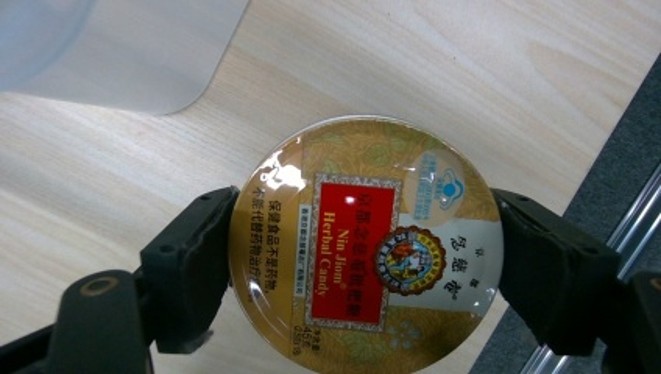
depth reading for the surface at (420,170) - 67mm
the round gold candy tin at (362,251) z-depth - 69mm
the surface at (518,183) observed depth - 162mm
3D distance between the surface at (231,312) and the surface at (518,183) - 154mm
